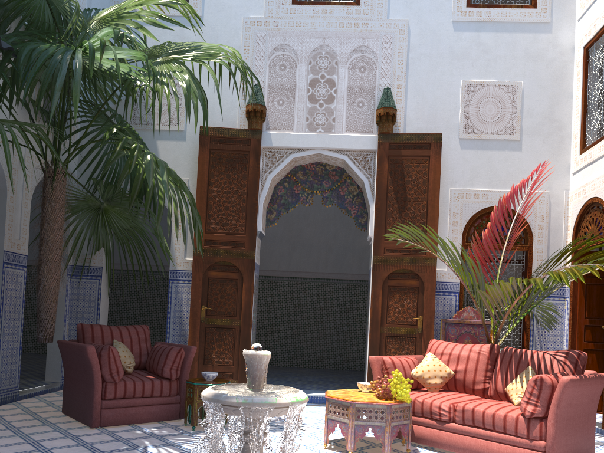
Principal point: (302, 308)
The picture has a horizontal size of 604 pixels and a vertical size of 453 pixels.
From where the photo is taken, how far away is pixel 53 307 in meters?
3.72

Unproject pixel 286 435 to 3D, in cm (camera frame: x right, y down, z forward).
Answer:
(-6, 47, 190)

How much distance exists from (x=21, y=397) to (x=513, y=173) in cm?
471

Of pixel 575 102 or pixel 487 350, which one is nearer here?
pixel 487 350

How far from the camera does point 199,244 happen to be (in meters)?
3.99

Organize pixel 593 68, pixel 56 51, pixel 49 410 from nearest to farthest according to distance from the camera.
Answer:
pixel 56 51, pixel 49 410, pixel 593 68

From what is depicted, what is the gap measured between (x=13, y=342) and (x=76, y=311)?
88cm

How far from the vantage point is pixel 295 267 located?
300 inches

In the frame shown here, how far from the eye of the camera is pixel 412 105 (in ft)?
15.8

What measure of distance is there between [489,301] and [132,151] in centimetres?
257

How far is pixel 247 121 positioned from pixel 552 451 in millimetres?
3802

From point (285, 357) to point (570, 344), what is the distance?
401 cm

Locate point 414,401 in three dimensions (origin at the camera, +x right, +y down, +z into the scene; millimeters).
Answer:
(731, 604, 3345)

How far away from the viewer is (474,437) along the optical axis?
304 centimetres

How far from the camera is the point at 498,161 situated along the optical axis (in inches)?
188

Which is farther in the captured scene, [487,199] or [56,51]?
[487,199]

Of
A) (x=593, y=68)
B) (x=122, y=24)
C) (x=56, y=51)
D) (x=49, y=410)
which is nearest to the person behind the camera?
(x=56, y=51)

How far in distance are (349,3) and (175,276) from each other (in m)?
3.06

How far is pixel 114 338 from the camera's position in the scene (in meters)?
3.78

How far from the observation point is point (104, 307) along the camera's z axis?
16.4 ft

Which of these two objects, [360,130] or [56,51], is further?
[360,130]

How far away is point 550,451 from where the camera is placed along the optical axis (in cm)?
271

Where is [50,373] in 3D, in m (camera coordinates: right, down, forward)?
(-2.36, 0.61, 4.85)
